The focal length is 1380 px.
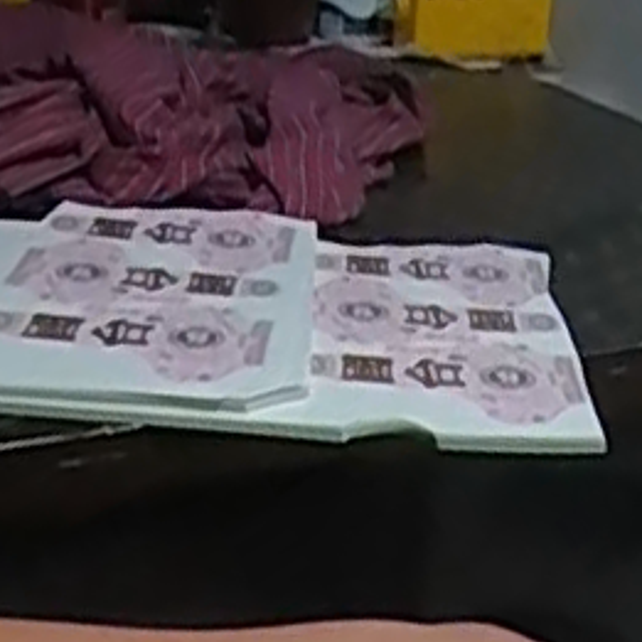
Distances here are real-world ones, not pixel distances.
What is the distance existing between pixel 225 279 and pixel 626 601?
503 mm

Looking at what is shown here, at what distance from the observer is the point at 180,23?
144.6cm

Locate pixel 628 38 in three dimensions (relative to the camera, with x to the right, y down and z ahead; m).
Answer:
(0.293, -0.269, 1.326)

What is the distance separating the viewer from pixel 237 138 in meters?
1.017

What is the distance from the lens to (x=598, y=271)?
88.6cm

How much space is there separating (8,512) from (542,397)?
0.267 meters

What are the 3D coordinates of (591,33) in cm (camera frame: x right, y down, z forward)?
(27.1, -28.7, 139.4)

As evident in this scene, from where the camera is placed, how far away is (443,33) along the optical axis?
1.457 m

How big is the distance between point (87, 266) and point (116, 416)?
0.173 metres

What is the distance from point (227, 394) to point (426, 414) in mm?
98

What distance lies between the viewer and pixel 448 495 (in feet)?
3.418

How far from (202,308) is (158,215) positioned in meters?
0.148

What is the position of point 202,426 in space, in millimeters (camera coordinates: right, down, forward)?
(-56, 50, 657)

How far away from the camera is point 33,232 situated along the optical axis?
85.3 centimetres

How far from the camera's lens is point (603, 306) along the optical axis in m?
0.830

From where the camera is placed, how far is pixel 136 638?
0.353 m

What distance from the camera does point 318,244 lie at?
0.879m

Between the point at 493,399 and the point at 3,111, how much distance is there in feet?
1.532
